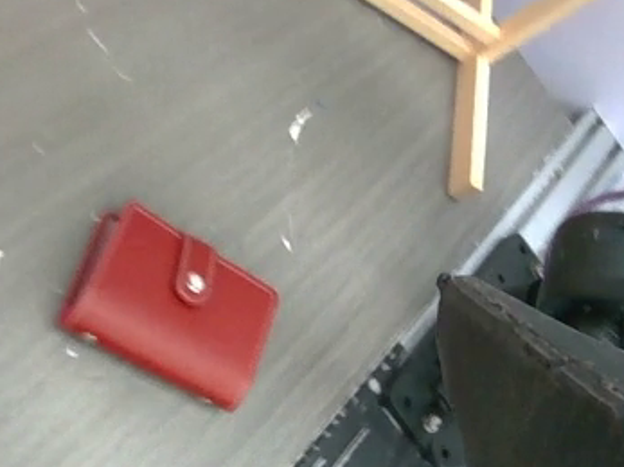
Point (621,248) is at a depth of 45.9 cm.
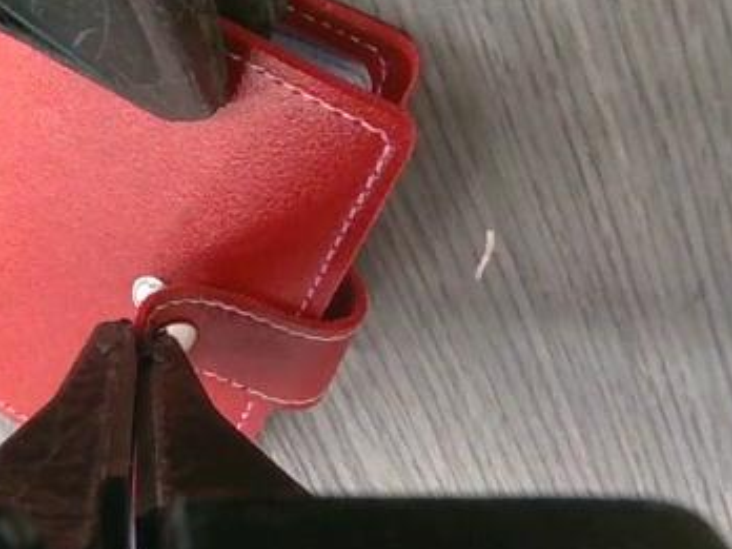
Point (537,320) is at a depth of 15.4 cm.
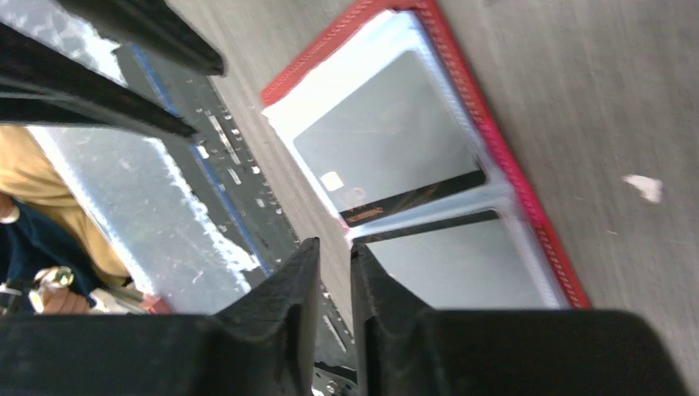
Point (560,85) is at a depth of 11.7 cm.
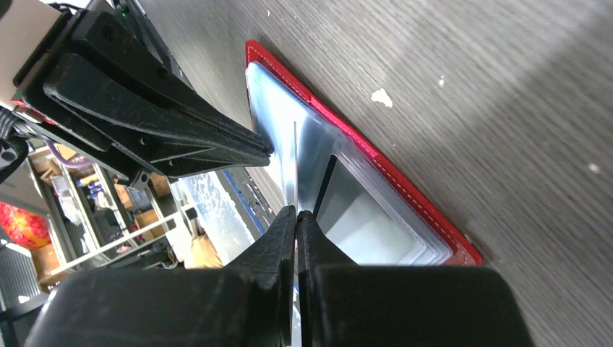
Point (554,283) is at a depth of 9.5 cm.
